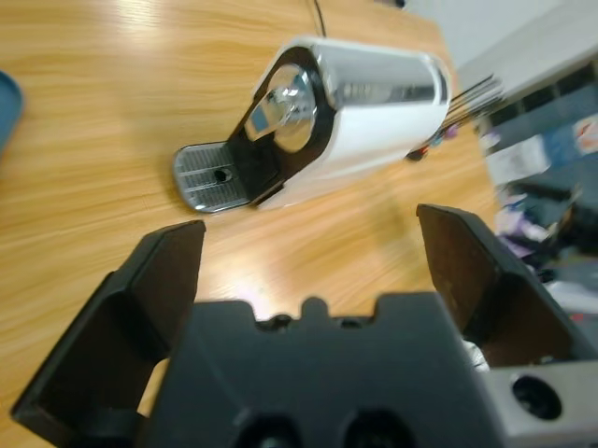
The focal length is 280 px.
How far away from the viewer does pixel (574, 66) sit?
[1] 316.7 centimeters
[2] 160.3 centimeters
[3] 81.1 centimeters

2

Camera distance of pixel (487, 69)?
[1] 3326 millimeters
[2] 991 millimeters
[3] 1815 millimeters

3

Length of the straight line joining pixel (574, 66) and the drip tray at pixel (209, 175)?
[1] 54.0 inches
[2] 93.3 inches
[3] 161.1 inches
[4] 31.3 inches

2

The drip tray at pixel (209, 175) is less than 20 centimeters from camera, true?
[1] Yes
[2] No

2

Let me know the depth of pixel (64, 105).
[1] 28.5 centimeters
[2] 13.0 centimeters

1

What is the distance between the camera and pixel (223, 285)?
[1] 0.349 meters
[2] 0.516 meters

1

